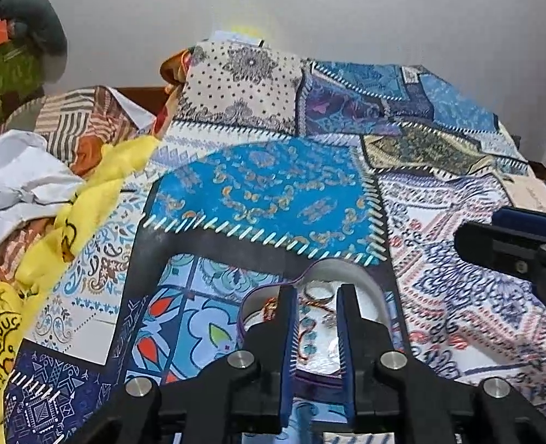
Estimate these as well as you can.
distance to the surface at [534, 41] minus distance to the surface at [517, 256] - 1111 mm
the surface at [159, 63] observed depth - 1345 mm
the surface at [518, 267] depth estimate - 100 mm
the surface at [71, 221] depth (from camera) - 349 mm
